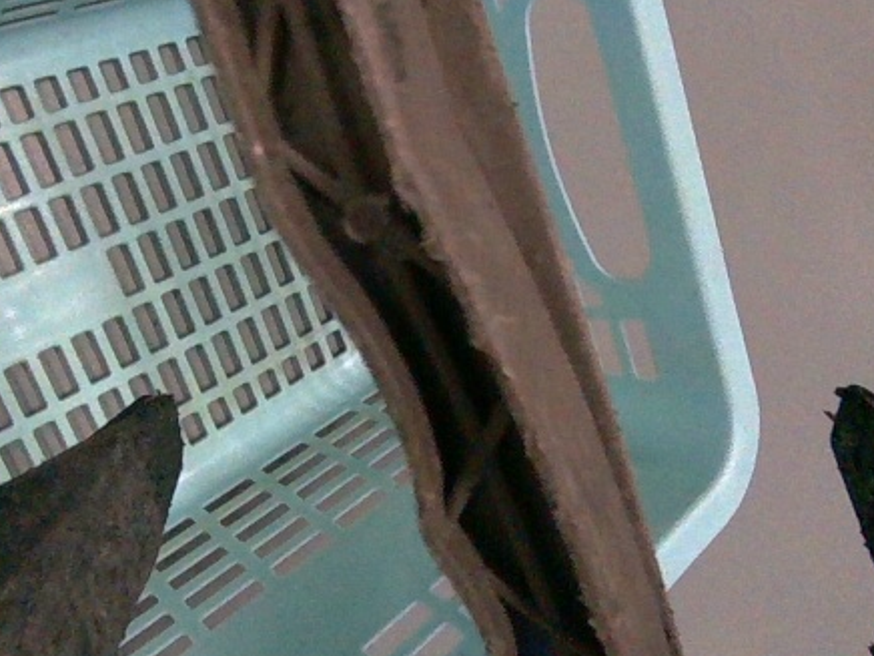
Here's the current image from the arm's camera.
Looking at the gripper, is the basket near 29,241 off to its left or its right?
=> Left
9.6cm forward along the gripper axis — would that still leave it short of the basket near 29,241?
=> Yes
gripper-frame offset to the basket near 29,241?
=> Left 16.1cm, down 8.5cm, forward 19.4cm
